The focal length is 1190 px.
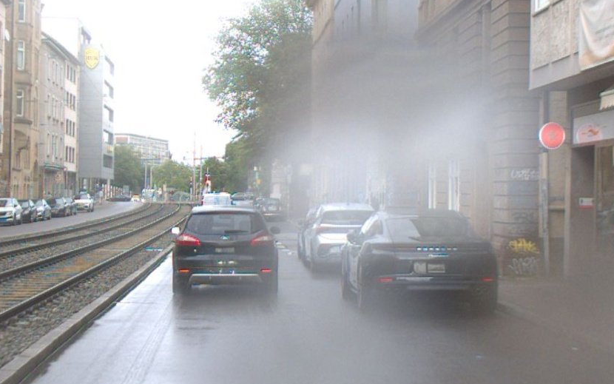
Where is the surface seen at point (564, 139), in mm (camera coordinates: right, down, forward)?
(4910, -949, 22958)

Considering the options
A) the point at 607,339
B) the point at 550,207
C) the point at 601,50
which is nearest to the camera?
the point at 607,339

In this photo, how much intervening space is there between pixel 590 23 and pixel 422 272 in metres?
5.87

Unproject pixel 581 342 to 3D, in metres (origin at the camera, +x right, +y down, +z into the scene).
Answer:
(2.99, 1.57, 13.13)

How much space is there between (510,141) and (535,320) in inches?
439

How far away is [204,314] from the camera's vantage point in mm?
16041

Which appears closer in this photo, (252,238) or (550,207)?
(252,238)

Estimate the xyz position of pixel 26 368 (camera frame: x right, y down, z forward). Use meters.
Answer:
(-2.42, 1.44, 10.19)

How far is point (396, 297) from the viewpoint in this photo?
1634 cm

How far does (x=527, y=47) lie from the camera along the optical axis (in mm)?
26180

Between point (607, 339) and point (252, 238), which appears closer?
point (607, 339)

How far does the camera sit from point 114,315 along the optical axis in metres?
16.2

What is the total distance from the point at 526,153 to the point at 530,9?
9.80 feet

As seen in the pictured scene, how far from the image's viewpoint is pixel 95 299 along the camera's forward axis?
17.7m

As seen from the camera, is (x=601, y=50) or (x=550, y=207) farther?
(x=550, y=207)

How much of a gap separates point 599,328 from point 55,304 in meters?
8.10

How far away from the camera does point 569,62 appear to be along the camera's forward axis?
21.0m

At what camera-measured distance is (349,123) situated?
61.2 m

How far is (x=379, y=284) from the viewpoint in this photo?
53.9ft

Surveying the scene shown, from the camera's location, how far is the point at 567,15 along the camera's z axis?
21.0 metres

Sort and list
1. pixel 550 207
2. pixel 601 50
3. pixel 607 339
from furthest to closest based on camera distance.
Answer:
pixel 550 207
pixel 601 50
pixel 607 339

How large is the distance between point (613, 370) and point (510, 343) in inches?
81.1

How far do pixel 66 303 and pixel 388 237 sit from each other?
510 cm
